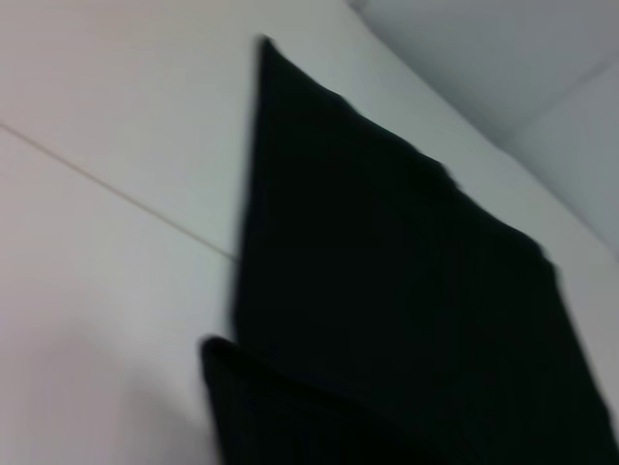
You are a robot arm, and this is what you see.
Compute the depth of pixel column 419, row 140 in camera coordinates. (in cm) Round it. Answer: The camera is separated from pixel column 419, row 140 by 75 cm.
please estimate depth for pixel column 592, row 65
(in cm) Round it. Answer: Pixel column 592, row 65 is at a depth of 88 cm.
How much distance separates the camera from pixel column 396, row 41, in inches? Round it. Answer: From where the picture was taken, pixel column 396, row 41 is about 34 in away.
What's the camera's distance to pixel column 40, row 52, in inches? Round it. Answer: In camera coordinates, pixel column 40, row 52 has a depth of 14 in.
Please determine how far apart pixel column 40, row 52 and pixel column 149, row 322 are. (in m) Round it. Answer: Taking depth into account, pixel column 40, row 52 and pixel column 149, row 322 are 0.18 m apart.
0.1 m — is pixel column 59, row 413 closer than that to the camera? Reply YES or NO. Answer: NO
